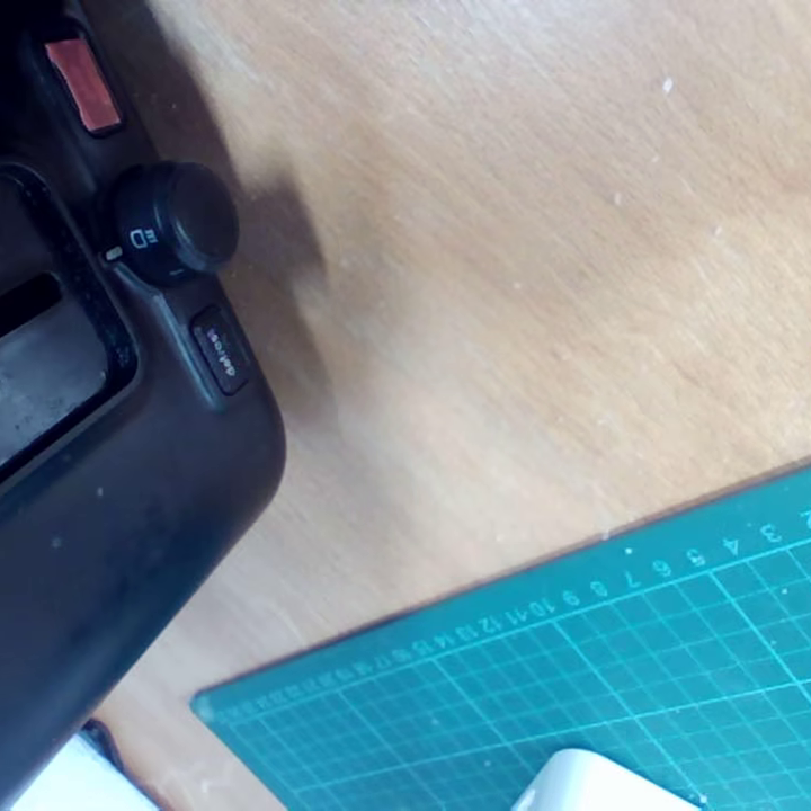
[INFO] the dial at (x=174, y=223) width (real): 3.9 centimetres
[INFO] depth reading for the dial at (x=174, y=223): 26.2 centimetres
